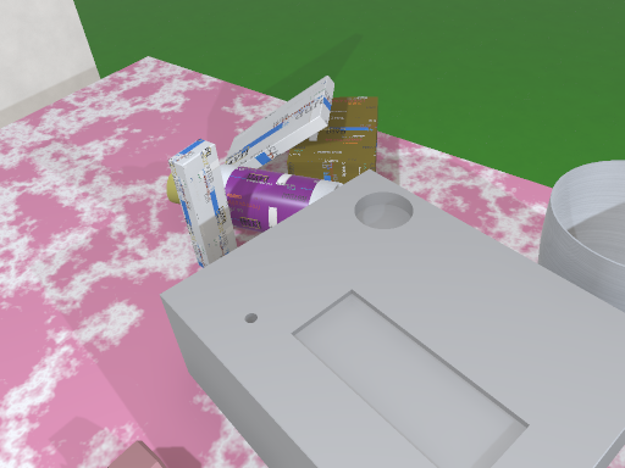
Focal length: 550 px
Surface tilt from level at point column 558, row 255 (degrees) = 88
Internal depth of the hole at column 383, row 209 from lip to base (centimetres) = 1
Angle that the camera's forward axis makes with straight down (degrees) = 48
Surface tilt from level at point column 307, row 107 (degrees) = 34
